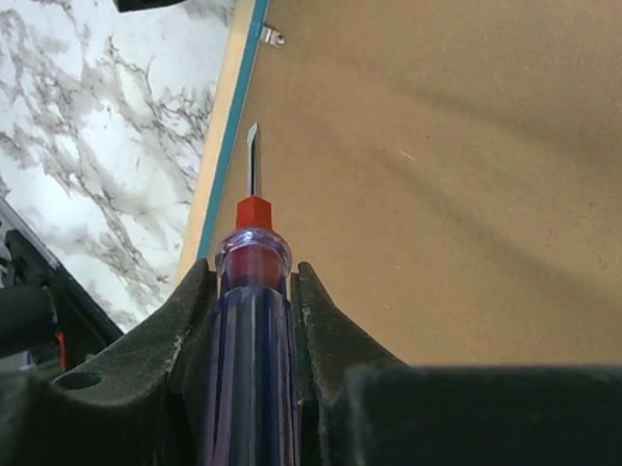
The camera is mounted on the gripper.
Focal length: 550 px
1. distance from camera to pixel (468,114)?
Roughly 9.3 inches
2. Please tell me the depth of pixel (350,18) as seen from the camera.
Roughly 10.4 inches
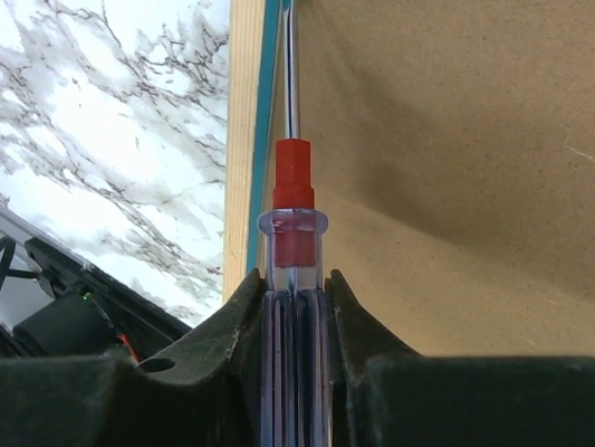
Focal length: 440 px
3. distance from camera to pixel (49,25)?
Roughly 9.8 inches
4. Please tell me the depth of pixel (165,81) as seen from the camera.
Roughly 8.6 inches
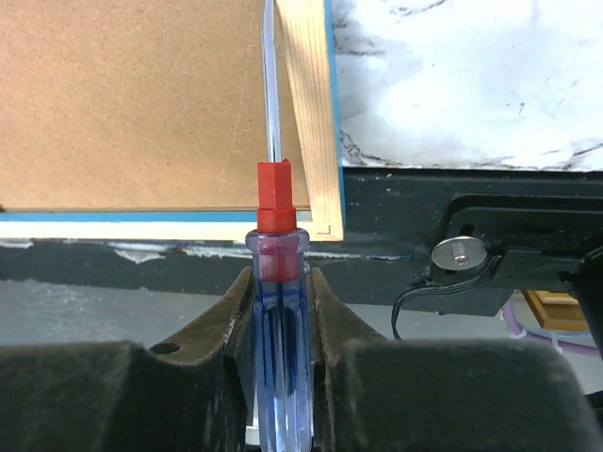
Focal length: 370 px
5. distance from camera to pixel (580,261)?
Roughly 7.5 inches
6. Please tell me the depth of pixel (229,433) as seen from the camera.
Roughly 2.6 inches
